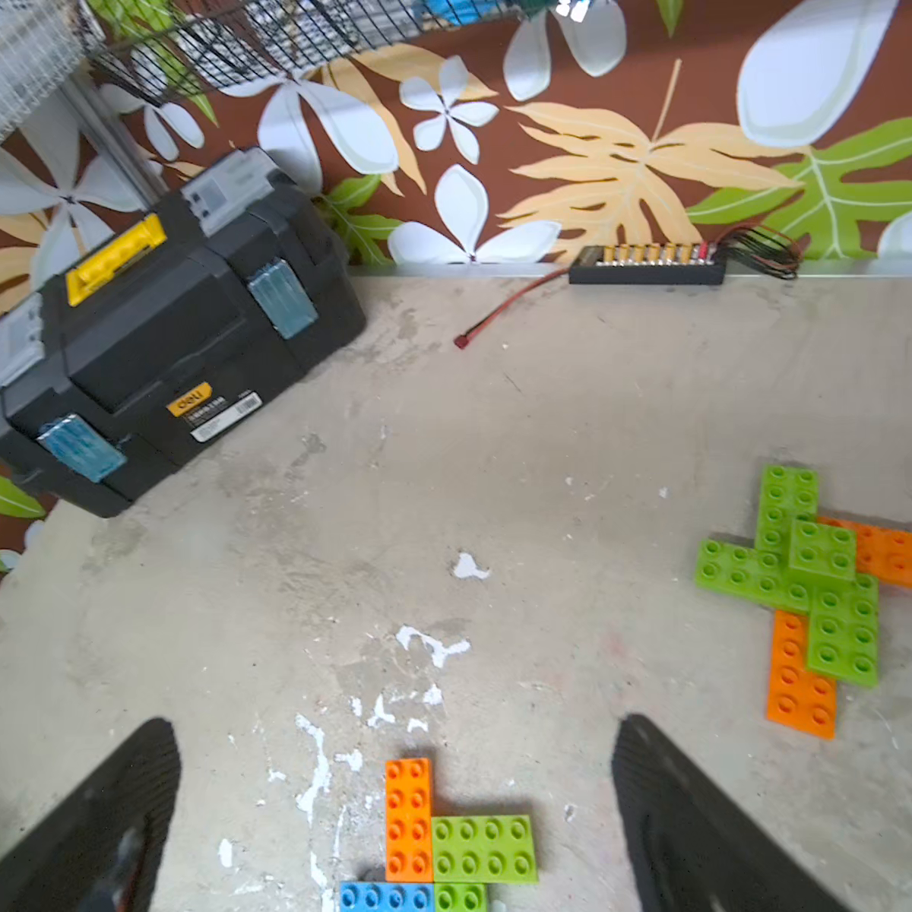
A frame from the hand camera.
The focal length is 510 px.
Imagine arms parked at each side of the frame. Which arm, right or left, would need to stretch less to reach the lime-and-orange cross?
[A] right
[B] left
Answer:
[A] right
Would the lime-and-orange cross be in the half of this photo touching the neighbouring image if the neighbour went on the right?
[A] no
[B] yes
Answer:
[B] yes
